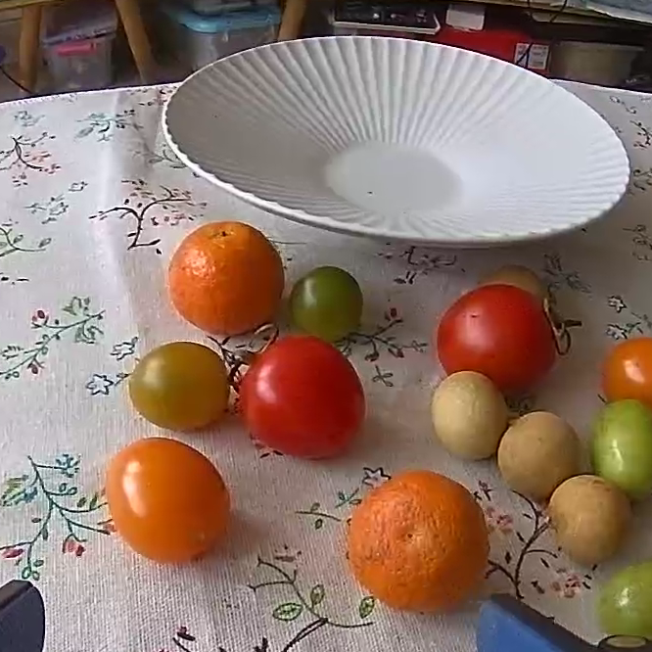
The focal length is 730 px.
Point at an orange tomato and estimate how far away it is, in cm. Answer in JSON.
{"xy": [169, 506], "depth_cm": 18.8}
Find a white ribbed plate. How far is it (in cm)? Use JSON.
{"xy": [354, 134], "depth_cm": 34.4}
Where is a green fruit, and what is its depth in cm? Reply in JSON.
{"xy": [626, 435], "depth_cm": 20.2}
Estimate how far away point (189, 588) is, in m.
0.20
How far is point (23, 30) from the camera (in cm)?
104.1
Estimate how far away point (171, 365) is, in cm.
22.1
